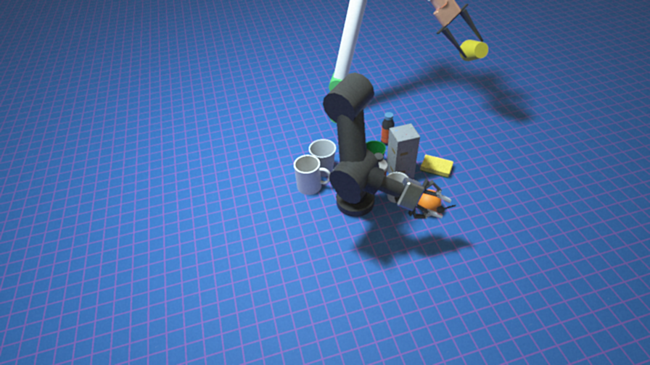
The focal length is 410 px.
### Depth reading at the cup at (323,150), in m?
About 1.44 m from the camera.

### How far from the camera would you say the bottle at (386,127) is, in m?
That's 1.47 m.

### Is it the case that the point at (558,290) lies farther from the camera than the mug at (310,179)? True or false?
false

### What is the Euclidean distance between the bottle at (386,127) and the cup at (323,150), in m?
Looks like 0.24 m.

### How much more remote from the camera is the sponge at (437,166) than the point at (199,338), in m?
About 0.35 m further away.

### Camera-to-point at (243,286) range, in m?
I'd say 1.16 m.

